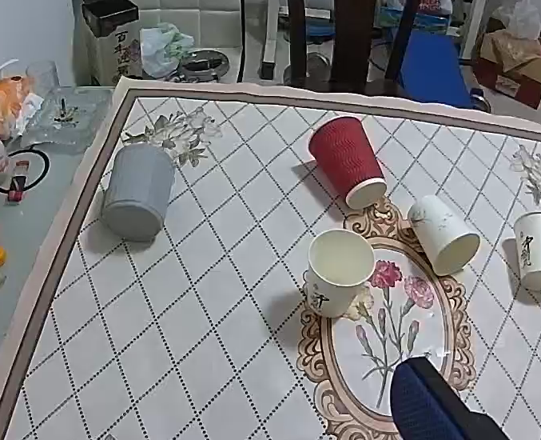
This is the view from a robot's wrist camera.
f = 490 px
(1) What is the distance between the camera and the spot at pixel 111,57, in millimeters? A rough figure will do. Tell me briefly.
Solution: Roughly 1181 mm.
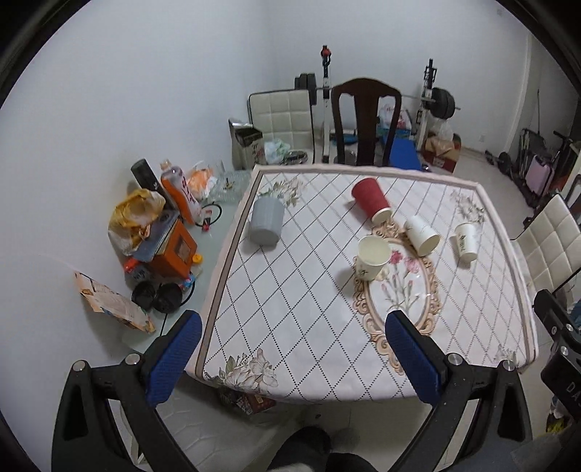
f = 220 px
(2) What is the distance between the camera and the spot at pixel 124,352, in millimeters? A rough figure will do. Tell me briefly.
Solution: Roughly 457 mm.
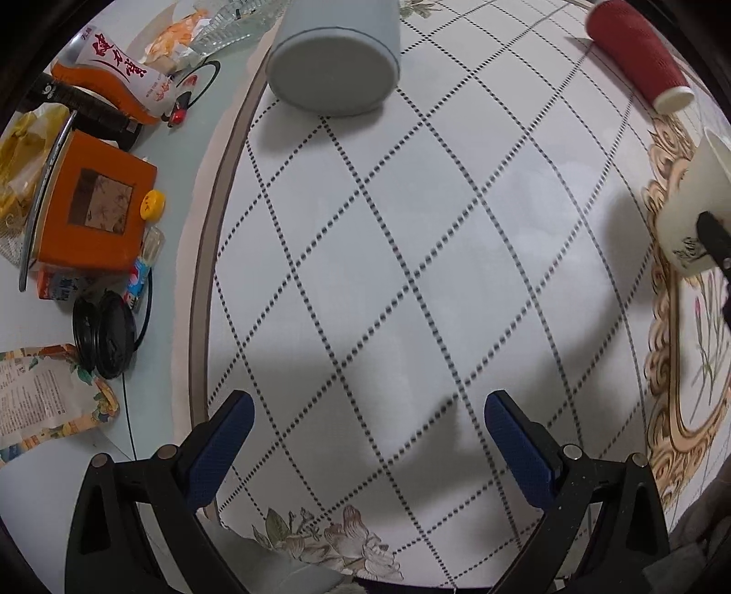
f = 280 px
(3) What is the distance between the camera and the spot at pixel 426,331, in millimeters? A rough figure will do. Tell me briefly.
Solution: Roughly 143 mm.
